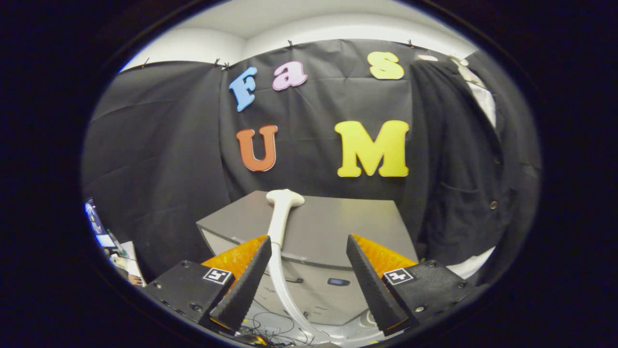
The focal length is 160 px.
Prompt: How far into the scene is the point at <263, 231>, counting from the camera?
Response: 32.0 centimetres

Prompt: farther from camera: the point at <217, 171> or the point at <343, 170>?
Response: The point at <217, 171>

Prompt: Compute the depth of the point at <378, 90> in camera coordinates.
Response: 63.1 centimetres

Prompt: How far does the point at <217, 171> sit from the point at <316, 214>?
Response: 91.0 centimetres

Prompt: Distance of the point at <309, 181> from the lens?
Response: 87.3 centimetres

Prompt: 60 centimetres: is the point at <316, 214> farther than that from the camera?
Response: No

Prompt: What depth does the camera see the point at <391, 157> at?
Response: 68.4 centimetres

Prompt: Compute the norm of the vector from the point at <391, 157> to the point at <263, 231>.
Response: 66.1 centimetres

